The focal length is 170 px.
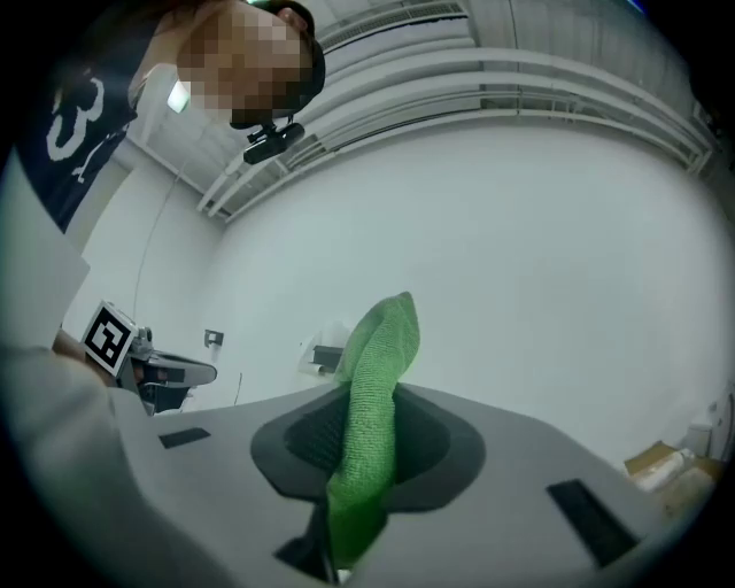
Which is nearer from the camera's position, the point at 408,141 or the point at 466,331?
the point at 466,331

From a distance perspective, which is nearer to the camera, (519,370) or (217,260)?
(519,370)

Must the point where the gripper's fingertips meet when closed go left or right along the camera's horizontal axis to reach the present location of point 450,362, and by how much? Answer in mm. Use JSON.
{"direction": "right", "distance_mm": 286}

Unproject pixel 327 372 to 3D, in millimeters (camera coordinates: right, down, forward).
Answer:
(-184, 348, 714)

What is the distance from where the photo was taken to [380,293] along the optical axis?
0.757 meters

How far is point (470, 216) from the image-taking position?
0.713 m

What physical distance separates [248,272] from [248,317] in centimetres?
46.1

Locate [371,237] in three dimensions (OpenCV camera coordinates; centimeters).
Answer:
(0.8, -29.8, 89.8)

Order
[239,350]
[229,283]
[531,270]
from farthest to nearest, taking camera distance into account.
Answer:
1. [229,283]
2. [239,350]
3. [531,270]

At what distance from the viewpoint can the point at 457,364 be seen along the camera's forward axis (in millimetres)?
535

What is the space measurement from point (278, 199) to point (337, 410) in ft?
7.295

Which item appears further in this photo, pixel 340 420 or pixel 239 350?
pixel 239 350

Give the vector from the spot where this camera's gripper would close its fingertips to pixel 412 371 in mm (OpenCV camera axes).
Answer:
(162, 230, 482)

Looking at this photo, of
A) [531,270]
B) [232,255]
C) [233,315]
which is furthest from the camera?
[232,255]

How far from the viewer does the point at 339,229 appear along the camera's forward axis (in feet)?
3.388

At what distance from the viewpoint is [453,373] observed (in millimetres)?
531

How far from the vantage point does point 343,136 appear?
4.204ft

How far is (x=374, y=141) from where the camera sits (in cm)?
133.0

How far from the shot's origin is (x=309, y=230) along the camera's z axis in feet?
3.834

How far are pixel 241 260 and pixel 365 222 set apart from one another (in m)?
1.402

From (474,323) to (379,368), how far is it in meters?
0.591

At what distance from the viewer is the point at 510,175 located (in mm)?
694

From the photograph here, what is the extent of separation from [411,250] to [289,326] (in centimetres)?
75.9

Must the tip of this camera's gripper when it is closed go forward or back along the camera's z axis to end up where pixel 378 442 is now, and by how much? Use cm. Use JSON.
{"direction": "back", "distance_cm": 2.7}

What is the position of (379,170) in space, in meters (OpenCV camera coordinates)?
(0.070, -0.898, 1.121)

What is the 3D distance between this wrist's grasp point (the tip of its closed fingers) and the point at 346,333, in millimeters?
668

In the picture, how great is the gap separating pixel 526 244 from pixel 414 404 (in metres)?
0.831
